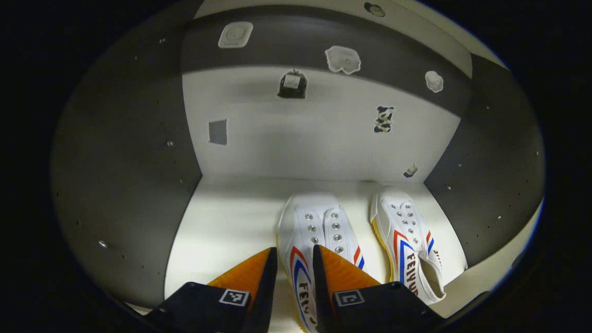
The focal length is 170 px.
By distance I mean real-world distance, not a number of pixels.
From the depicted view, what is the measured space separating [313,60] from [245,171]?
22.0 centimetres

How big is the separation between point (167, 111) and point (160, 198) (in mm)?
120

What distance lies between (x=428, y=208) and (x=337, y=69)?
339 millimetres

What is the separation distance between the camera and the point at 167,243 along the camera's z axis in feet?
0.465

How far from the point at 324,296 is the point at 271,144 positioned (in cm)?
22.0

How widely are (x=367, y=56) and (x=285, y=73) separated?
0.111 metres

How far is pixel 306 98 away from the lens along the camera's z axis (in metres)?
0.198

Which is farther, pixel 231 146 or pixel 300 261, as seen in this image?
pixel 231 146

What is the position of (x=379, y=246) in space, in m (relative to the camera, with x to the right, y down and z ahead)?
(0.121, 0.129, 0.191)

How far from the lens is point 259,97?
0.193 meters

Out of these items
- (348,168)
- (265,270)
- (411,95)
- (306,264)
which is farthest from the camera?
(348,168)

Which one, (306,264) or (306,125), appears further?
(306,125)

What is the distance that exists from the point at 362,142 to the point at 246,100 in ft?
0.604

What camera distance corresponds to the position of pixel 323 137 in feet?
0.782

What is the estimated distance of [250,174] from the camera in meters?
0.279

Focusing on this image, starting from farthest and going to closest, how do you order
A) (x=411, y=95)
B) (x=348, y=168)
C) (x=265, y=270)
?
(x=348, y=168) → (x=411, y=95) → (x=265, y=270)

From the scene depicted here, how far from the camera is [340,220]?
0.608ft

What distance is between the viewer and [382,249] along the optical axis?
187mm

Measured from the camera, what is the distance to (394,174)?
11.76 inches

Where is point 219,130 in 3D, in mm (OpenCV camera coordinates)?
(-111, -60, 218)

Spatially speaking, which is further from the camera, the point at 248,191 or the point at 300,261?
the point at 248,191

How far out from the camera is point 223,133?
0.221 meters

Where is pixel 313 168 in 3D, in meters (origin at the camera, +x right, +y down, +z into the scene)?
(0.029, 0.004, 0.277)
